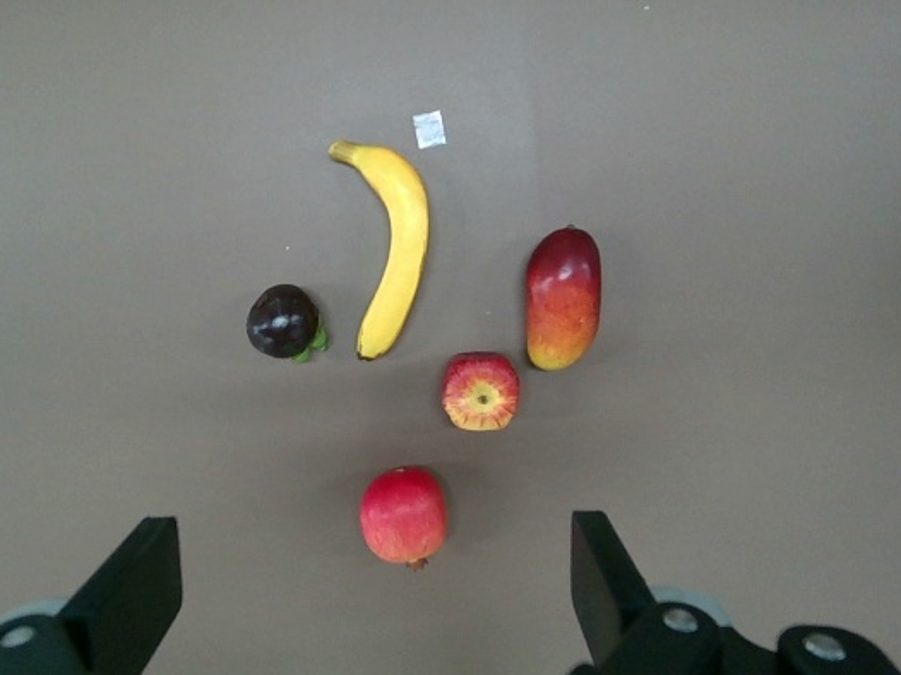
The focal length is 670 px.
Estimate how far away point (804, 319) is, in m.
0.593
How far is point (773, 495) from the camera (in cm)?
60.7
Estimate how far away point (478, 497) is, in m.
0.611
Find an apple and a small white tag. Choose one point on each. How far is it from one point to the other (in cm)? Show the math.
Apple: at (482, 389), depth ≈ 54.3 cm
Small white tag: at (429, 129), depth ≈ 58.4 cm
Difference across the image ≈ 22.6 cm
Depth difference = 58.4 - 54.3 = 4.1 cm
Straight-line distance = sqrt(difference across the image^2 + depth difference^2) = sqrt(22.6^2 + 4.1^2) = 23.0 cm
